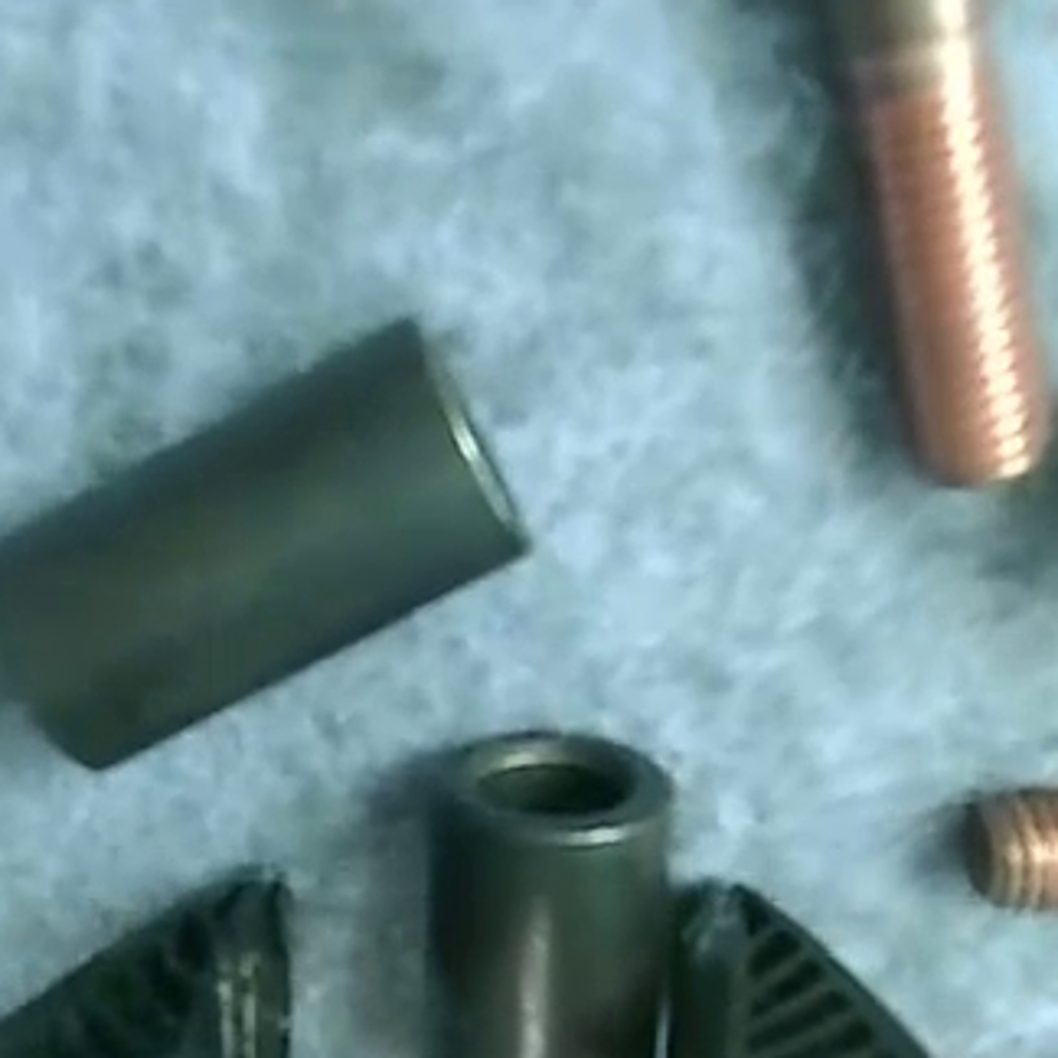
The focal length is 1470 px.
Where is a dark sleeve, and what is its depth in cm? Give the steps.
Position in the image: (550, 984)
Opposite edges: (429, 978), (664, 983)
Span in pixels = √((664 − 429)² + (983 − 978)²) = 235 px
True span ≈ 1.7 cm
Depth = focal length × true span ÷ span in pixels = 1470 × 1.7 ÷ 235 = 10.6 cm
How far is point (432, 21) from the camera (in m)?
0.095
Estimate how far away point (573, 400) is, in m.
0.104
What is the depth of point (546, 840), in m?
0.100
